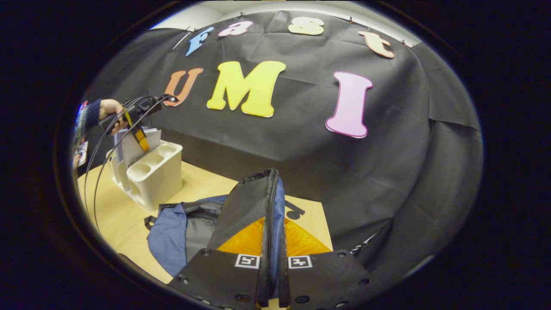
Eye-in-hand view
> Say the depth of pixel (197, 126).
Options: 37 centimeters | 62 centimeters
62 centimeters
> How much distance separates the camera from pixel (253, 102)?
Options: 53 centimeters | 222 centimeters | 108 centimeters | 26 centimeters
53 centimeters
> pixel (315, 112) further from lens than pixel (204, 119)
Options: Yes | No
No
> distance camera pixel (354, 237)
Options: 57 centimeters | 97 centimeters
57 centimeters
> How far does pixel (356, 235) lie from the point of view of this shot?
Options: 117 centimeters | 27 centimeters | 57 centimeters
57 centimeters
> Where along the depth axis is pixel (264, 267), counting from the camera?
Options: 6 centimeters | 12 centimeters | 23 centimeters
6 centimeters
> dist pixel (354, 237) to pixel (197, 126)?
Options: 402 centimeters | 257 centimeters | 165 centimeters | 105 centimeters
105 centimeters
> distance pixel (204, 119) and pixel (264, 267)
Options: 72 centimeters | 102 centimeters
72 centimeters
